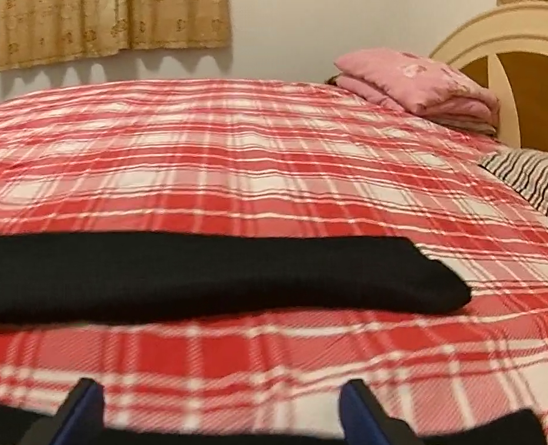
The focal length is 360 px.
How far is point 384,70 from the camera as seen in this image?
1.141 m

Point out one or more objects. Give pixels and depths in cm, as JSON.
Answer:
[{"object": "red plaid bed", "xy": [229, 167], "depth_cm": 50.0}]

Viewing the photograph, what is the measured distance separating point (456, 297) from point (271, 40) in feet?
7.298

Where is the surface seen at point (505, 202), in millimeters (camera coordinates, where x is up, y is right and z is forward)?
(55, 413, 546)

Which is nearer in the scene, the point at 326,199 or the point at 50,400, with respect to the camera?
the point at 50,400

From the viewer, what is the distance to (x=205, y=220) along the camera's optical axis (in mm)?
369

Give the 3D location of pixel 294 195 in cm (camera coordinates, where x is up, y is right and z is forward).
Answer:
(3.3, 2.5, 44.2)

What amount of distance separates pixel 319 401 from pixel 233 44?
231.0 centimetres

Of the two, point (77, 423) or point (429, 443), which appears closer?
point (77, 423)

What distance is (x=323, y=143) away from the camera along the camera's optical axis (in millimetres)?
653

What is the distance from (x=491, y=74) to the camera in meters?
1.125

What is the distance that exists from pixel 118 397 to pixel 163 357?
41mm

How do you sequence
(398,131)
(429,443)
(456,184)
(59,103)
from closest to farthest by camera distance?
(429,443)
(456,184)
(398,131)
(59,103)

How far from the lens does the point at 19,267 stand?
0.835ft

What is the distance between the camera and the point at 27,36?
1764 millimetres

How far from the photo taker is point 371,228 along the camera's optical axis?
1.298 feet

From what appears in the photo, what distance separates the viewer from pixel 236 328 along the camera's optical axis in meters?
0.238

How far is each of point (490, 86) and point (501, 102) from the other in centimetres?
9.7
